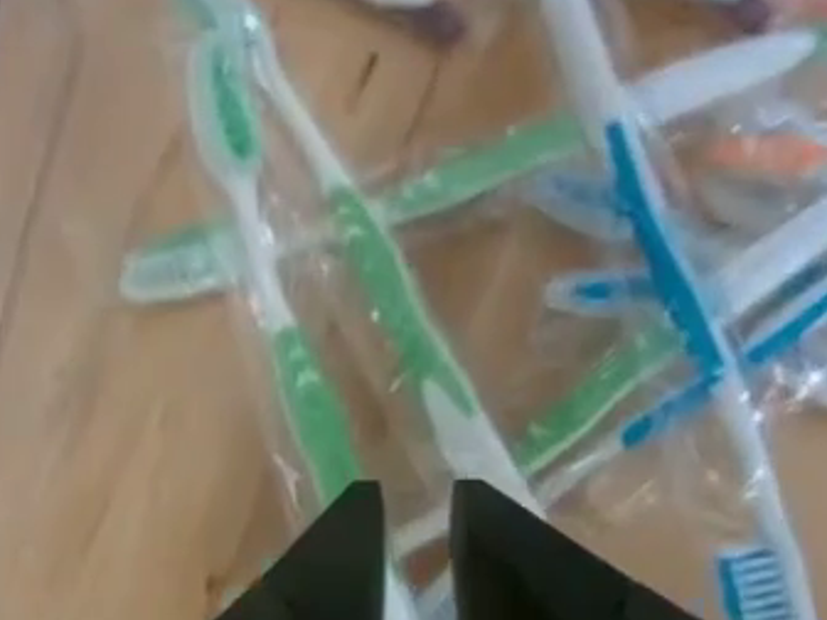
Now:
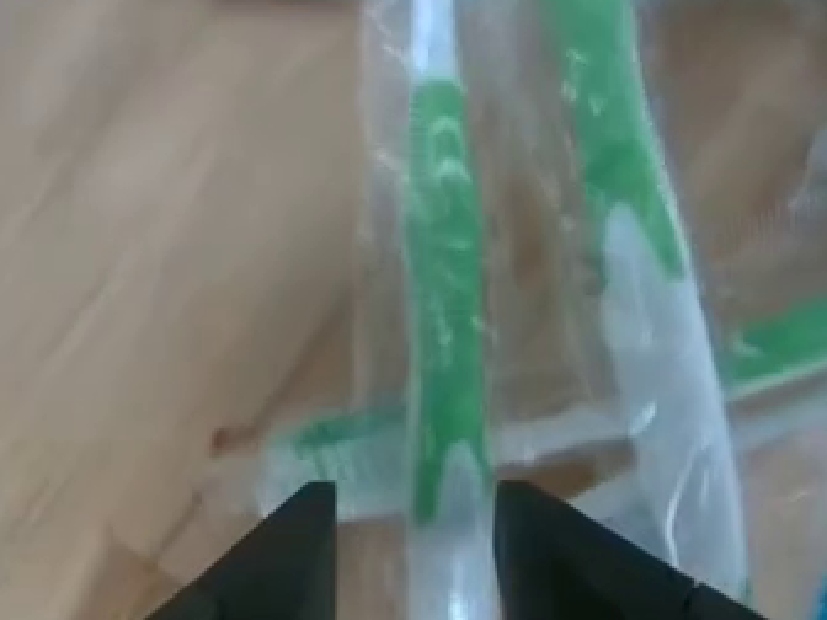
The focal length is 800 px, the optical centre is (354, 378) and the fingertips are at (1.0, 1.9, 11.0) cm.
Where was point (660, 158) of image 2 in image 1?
[442, 342]
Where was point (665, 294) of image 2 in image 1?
[468, 426]
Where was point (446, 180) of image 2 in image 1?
[306, 386]
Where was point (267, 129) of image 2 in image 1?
[188, 384]
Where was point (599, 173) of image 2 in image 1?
[407, 360]
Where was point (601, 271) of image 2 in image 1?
[427, 426]
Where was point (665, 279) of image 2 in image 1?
[465, 417]
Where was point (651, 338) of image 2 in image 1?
[466, 455]
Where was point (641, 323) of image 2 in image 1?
[458, 449]
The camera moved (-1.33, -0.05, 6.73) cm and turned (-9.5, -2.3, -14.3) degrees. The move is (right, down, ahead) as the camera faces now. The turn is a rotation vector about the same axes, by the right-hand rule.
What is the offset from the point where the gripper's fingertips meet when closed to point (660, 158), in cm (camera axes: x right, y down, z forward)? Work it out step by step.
In image 1: (442, 342)
Lens distortion: small
With the camera's turn undone = (442, 342) rotated by (9.5, 2.3, 14.3) degrees = (500, 235)
Parallax in x = 500 − 660 = -160 px
Pixels from centre = 500 − 354 = 146 px
Depth = (focal length × move right − pixels from centre × move ahead) / parallax = (800 × (-1.33) − 146 × 6.73) / (-160) = (-1064 − 982.58) / (-160) = -2046.58 / (-160) = 12.8 cm
Right of the camera = (x − centre x) × depth / focal length = (660 − 354) × 12.8 / 800 = 4.9 cm
Down from the camera = (y − centre y) × depth / focal length = (158 − 378) × 12.8 / 800 = -3.5 cm
From the fingertips = (right, down, depth) − fingertips = (4.9, -3.5, 12.8) − (1.0, 1.9, 11.0) = (3.9, -5.4, 1.8) cm
If I closed now, would that point be between the fingertips? no
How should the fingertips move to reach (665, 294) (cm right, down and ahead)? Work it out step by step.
In image 1: (468, 426)
Lens distortion: small
With the camera's turn undone = (468, 426) rotated by (9.5, 2.3, 14.3) degrees = (502, 325)
Parallax in x = 502 − 665 = -163 px
Pixels from centre = 502 − 354 = 148 px
Depth = (focal length × move right − pixels from centre × move ahead) / parallax = (800 × (-1.33) − 148 × 6.73) / (-163) = (-1064 − 996.04) / (-163) = -2060.04 / (-163) = 12.6 cm
Right of the camera = (x − centre x) × depth / focal length = (665 − 354) × 12.6 / 800 = 4.9 cm
Down from the camera = (y − centre y) × depth / focal length = (294 − 378) × 12.6 / 800 = -1.3 cm
From the fingertips = (right, down, depth) − fingertips = (4.9, -1.3, 12.6) − (1.0, 1.9, 11.0) = (3.9, -3.2, 1.6) cm
If I closed now, would that point be between the fingertips? no
